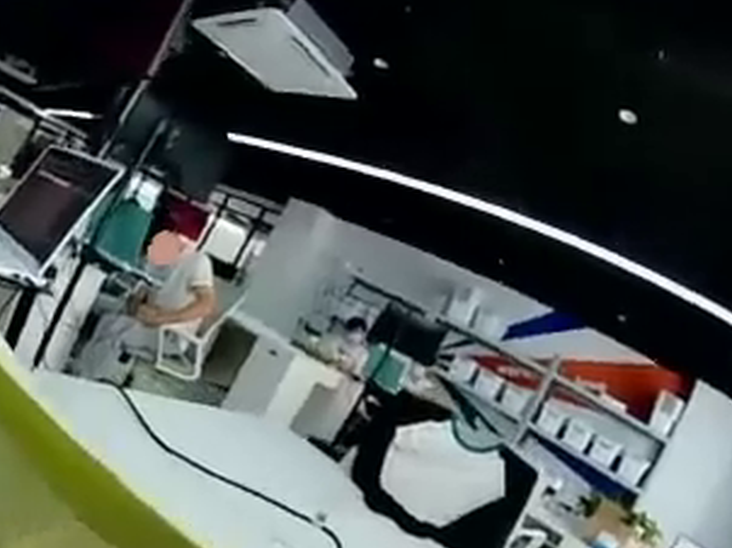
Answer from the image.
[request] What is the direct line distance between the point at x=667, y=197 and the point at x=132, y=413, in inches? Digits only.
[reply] 140.2
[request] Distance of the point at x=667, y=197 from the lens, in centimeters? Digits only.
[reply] 312.8
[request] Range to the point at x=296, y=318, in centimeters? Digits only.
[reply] 610.1
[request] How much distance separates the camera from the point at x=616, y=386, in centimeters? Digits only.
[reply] 474.8
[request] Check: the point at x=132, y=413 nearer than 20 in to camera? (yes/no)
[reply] no
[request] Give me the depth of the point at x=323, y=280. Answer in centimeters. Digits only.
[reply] 630.2
